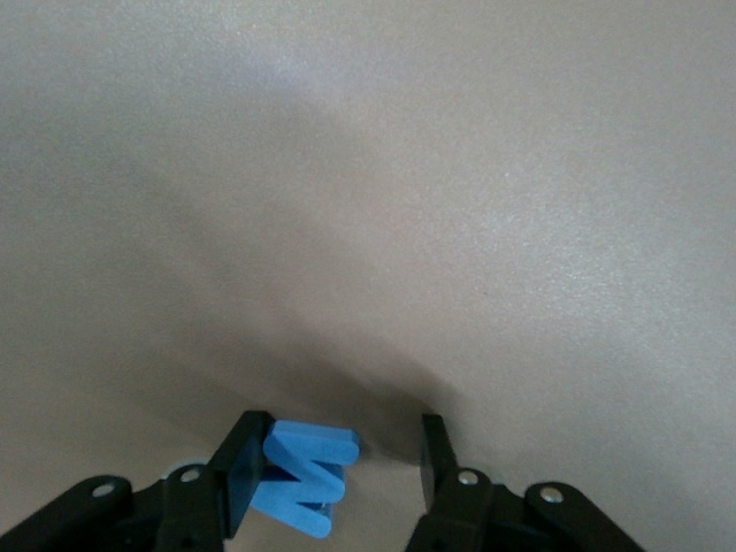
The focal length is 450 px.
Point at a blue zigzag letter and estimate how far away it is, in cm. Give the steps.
Location: (297, 491)
Edge pixels: (284, 522), (319, 426)
Size in pixels = sqrt((319 - 284)**2 + (522 - 426)**2) = 102 px
Actual size ~ 3.5 cm
Depth = focal length * actual size / size in pixels = 450 * 3.5 / 102 = 15.4 cm
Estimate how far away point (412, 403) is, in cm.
15.0
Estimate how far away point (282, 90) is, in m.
0.131
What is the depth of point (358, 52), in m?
0.129
